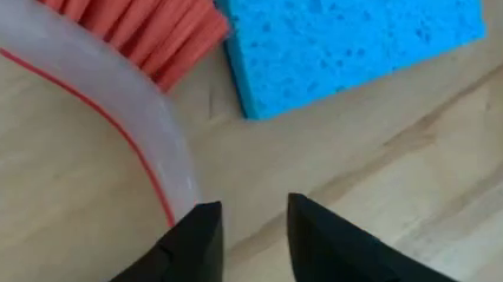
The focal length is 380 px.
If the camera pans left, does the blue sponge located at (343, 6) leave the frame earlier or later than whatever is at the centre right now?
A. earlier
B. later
A
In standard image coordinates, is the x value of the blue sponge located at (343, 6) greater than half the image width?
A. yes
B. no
A
